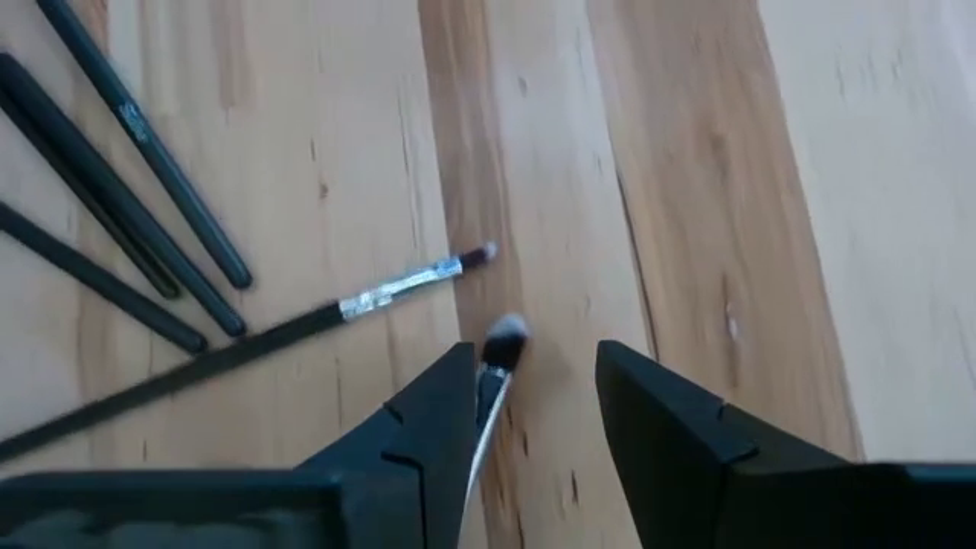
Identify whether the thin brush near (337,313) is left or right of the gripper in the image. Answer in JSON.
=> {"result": "left"}
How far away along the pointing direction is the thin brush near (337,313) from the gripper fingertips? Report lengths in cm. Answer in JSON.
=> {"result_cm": 1.4}
